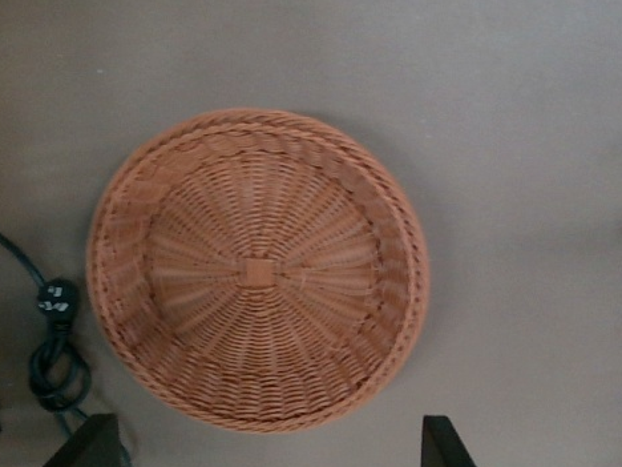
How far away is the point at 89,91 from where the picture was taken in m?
0.46

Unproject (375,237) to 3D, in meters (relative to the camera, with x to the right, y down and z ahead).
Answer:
(0.058, 0.004, 0.463)

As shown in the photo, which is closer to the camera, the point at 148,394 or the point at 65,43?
the point at 65,43

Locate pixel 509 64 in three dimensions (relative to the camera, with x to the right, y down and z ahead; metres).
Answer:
(0.168, -0.142, 0.440)

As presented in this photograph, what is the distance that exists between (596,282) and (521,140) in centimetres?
15.7

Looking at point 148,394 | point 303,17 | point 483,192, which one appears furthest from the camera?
point 148,394

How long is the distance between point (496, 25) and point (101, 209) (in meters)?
0.36

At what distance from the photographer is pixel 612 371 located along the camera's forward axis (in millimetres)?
507

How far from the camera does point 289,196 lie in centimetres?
45.4

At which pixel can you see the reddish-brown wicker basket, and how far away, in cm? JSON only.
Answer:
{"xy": [257, 272], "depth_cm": 47.0}

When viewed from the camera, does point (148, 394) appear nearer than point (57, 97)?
No

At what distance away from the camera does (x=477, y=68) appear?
441 millimetres

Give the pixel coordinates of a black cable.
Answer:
(49,357)

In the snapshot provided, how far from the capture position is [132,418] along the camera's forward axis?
0.54m

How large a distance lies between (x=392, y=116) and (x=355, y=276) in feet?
0.48

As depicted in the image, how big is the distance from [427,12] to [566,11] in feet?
0.38

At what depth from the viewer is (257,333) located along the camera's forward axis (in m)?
0.49

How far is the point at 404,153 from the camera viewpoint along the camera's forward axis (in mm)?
460

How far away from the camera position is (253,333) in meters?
0.49
